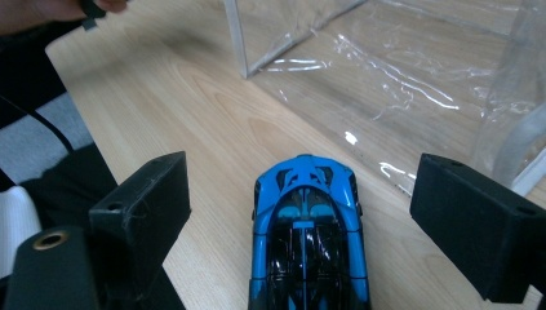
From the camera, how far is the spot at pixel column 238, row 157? 0.237 meters
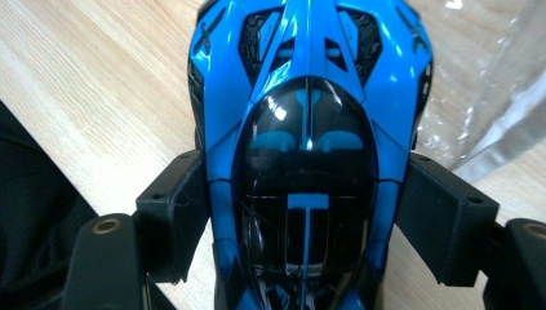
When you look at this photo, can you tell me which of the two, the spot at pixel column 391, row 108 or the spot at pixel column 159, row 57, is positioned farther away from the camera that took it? The spot at pixel column 159, row 57
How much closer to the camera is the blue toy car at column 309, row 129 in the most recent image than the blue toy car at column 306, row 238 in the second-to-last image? 0.080 meters
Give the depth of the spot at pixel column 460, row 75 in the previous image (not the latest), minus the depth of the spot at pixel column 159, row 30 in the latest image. 0.051 meters
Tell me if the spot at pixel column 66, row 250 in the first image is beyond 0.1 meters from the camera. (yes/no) No
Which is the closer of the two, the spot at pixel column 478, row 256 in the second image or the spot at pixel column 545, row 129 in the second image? The spot at pixel column 478, row 256 in the second image
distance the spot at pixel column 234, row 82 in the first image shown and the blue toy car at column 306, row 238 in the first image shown 0.202 meters
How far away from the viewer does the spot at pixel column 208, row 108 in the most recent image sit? 0.073 meters
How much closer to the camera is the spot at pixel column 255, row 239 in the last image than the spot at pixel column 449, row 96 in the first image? 0.152 meters
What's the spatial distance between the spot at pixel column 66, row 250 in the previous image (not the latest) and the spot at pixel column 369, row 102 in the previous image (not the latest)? 0.235 meters
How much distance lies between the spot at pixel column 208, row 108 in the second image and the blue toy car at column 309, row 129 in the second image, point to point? 0.027 meters
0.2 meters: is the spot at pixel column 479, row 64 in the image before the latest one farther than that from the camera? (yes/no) Yes
